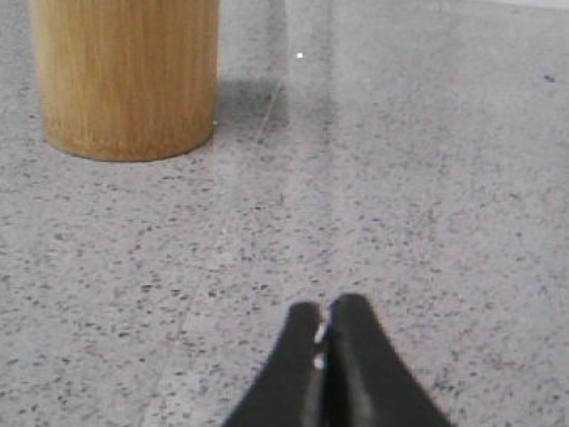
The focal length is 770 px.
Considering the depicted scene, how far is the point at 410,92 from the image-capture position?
0.444 m

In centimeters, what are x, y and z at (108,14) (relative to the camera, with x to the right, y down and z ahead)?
(-7.0, -7.9, 30.4)

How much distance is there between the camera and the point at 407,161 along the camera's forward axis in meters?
0.363

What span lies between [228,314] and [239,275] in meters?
0.022

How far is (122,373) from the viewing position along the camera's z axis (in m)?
0.231

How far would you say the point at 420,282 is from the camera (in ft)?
0.912

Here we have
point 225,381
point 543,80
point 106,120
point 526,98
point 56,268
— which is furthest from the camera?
point 543,80

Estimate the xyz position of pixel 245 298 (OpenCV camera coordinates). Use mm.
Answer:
(-13, 28, 263)

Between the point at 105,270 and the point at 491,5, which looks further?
the point at 491,5

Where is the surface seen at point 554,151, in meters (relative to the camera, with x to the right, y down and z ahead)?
(0.138, -0.031, 0.386)

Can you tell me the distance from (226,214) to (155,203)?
0.029 meters

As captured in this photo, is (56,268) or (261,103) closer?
(56,268)

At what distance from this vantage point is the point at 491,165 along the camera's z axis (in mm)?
366

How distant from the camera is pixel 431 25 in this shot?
56.8 centimetres

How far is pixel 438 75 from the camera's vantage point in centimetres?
47.5

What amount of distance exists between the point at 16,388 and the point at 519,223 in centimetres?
20.3

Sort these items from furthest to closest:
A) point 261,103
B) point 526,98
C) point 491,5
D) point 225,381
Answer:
1. point 491,5
2. point 526,98
3. point 261,103
4. point 225,381

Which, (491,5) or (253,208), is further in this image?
(491,5)

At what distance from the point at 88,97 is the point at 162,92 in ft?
0.101

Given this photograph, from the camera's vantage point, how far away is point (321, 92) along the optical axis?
43.4cm

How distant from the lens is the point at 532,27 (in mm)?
586

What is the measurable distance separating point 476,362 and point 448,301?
0.031 meters

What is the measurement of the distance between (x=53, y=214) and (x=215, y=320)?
0.291ft
